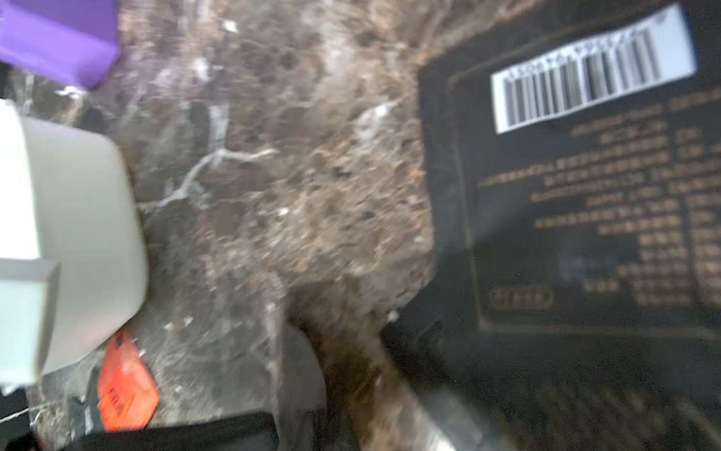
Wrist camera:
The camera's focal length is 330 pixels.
**Question:** is the surface at x=36, y=160 further away than 8 centimetres from cam
True or false?
**Answer:** True

**Question:** The surface at x=2, y=30 — depth?
**Answer:** 20 centimetres

**Question:** Determine whether the surface at x=612, y=65 is located at a distance greater than 5 centimetres from the camera. True or false?
**Answer:** True

**Question:** Between the surface at x=670, y=346 and the surface at x=346, y=201, which is nearer the lens?
**Answer:** The surface at x=670, y=346

**Question:** Please report the distance between the lens and the surface at x=44, y=38.
**Answer:** 21 centimetres

**Question:** How far apart, point to point, are the surface at x=612, y=65 and the surface at x=168, y=440?
**Answer:** 17 centimetres

**Question:** Determine the distance from the surface at x=2, y=30 to the surface at x=36, y=160.
**Answer:** 11 centimetres

